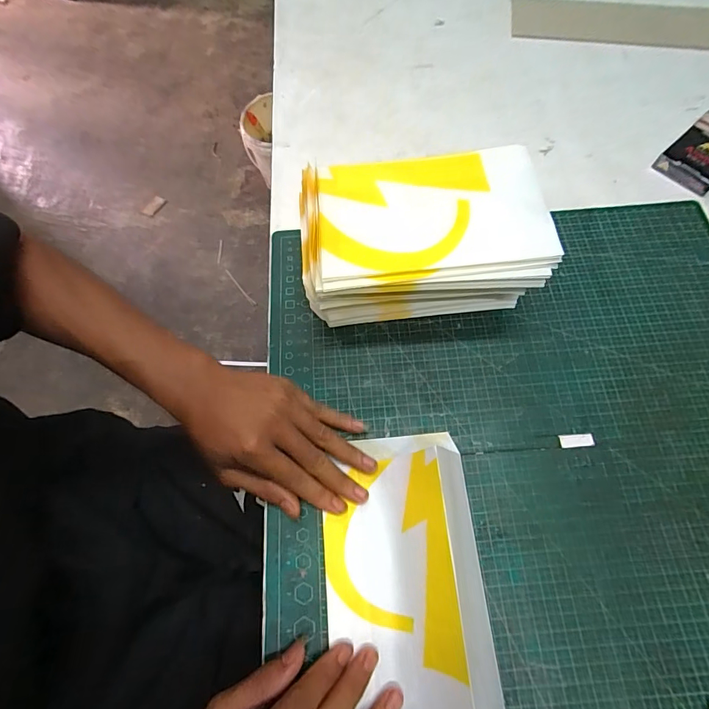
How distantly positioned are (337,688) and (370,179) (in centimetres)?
37.1

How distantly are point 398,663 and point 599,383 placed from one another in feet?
0.905

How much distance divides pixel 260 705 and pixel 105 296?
328 millimetres

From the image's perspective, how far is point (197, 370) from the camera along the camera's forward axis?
13.44 inches

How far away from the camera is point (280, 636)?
292 mm

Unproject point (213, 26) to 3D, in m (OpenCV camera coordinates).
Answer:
(-0.670, -1.562, 1.952)

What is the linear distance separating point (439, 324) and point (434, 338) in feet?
0.050

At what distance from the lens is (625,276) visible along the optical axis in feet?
1.328

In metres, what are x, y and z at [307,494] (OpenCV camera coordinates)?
(-0.036, 0.107, 0.314)

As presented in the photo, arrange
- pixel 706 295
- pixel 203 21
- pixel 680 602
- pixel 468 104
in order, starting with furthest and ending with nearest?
pixel 203 21, pixel 468 104, pixel 706 295, pixel 680 602

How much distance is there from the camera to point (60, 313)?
341 millimetres

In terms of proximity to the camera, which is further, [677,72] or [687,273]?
[677,72]

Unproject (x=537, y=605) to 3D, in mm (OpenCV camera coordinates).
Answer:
(133, 182, 297)

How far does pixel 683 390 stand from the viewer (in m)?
0.357

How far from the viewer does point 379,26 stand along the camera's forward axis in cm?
57.0

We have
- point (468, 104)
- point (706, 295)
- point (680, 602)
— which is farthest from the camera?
point (468, 104)

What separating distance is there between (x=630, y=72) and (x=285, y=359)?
22.21 inches

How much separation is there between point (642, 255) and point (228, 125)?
63.57 inches

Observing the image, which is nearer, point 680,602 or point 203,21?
point 680,602

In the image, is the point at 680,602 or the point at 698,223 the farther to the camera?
the point at 698,223

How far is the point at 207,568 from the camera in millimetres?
424

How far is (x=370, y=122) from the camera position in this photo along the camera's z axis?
0.501 meters

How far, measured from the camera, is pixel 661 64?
52.1 cm
